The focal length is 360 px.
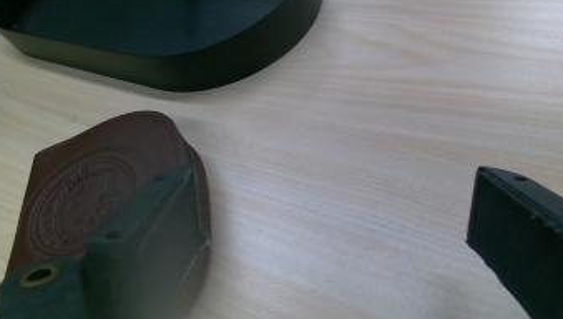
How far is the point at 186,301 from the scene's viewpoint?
0.153 metres

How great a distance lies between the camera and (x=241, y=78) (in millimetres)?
217

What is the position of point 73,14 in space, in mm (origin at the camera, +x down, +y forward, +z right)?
(-126, 322, -180)

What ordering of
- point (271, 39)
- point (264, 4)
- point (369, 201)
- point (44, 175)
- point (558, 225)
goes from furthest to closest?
point (264, 4)
point (271, 39)
point (44, 175)
point (369, 201)
point (558, 225)

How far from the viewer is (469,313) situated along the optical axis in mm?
123

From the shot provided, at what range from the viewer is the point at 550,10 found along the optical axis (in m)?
0.184

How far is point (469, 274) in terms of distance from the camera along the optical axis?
0.423ft

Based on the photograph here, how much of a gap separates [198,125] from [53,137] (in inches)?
4.03

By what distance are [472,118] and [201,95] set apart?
14.9cm

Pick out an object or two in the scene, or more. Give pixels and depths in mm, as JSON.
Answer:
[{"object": "brown leather pouch", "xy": [107, 188], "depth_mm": 163}]

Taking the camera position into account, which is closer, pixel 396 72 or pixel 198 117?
pixel 396 72

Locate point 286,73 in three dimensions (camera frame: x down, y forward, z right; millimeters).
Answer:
(-50, 211, 3)

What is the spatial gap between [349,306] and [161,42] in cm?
21.6

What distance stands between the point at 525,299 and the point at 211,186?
0.459ft

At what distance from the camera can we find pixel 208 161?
0.191 metres

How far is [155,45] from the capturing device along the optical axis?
259 mm

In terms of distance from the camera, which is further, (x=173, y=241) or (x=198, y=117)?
(x=198, y=117)

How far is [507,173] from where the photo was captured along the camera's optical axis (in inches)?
3.43
